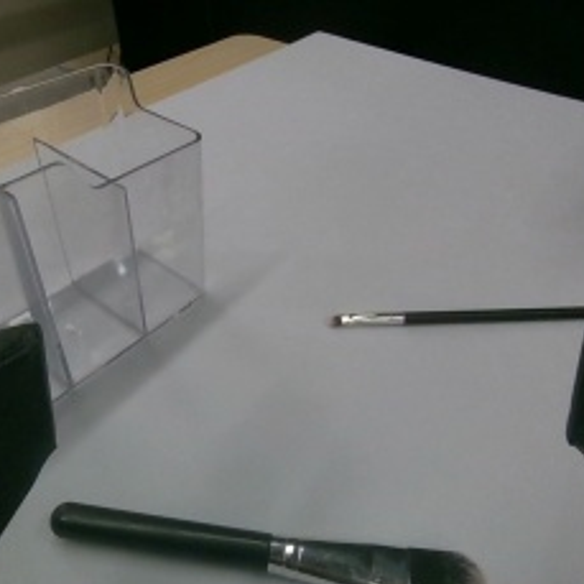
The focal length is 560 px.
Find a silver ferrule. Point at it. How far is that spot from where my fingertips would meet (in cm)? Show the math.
Where the fingertips would meet: pixel (302, 342), depth ≈ 11.4 cm
Silver ferrule: pixel (360, 569), depth ≈ 17.6 cm
Forward = object depth − fingertip depth = 17.6 − 11.4 = 6.2 cm
Right of the fingertips ≈ 2.4 cm
Down from the fingertips ≈ 7.7 cm
Distance = √(forward² + right² + down²) = √(6.2² + 2.4² + 7.7²) = 10.2 cm
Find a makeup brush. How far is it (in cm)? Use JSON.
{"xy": [422, 580], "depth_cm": 17.4}
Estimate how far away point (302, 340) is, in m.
0.260
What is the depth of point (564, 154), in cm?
40.1
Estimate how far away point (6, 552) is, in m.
0.184
